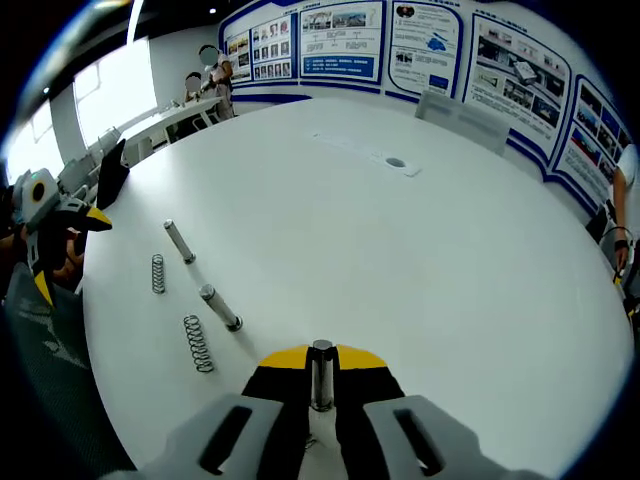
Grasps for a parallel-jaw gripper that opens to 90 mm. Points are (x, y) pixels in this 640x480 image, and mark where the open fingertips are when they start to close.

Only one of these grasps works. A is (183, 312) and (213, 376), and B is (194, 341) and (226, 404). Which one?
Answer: A

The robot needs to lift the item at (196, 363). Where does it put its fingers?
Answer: [[179, 348], [204, 339]]

